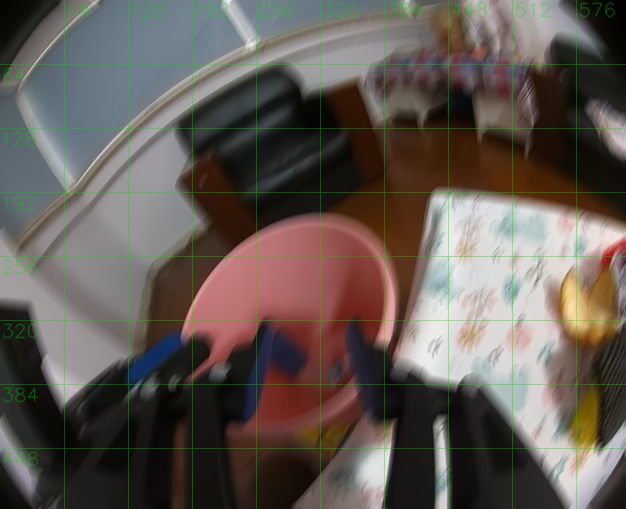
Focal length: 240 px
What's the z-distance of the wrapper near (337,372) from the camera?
297mm
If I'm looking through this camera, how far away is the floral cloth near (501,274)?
163mm
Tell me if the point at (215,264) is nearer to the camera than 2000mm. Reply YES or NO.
YES
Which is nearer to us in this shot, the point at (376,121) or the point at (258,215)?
the point at (258,215)
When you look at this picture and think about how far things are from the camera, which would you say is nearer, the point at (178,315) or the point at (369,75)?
the point at (178,315)
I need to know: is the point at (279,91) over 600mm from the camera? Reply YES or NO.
YES
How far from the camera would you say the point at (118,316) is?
1052mm
